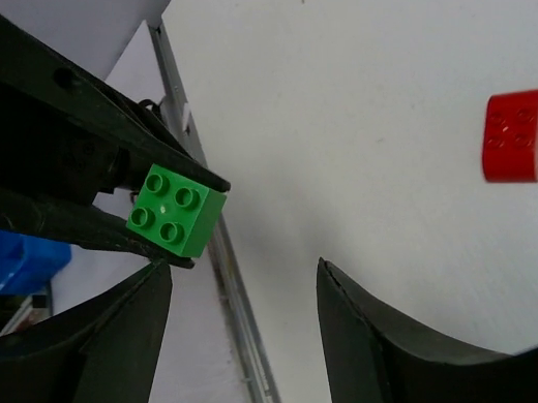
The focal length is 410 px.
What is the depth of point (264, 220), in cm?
43.7
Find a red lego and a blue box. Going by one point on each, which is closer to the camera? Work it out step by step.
Red lego: at (514, 114), depth ~ 26.1 cm
Blue box: at (25, 260), depth ~ 74.5 cm
Compare the depths: 26.1 < 74.5
Closer: red lego
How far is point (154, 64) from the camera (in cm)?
64.9
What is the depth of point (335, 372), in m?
0.114
